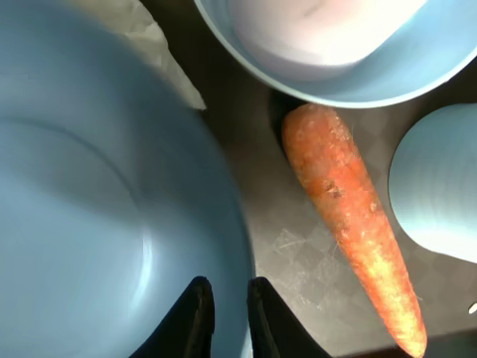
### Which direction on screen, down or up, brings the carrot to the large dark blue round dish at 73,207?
down

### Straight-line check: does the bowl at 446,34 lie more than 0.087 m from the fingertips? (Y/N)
Y

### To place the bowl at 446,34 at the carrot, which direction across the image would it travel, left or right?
left

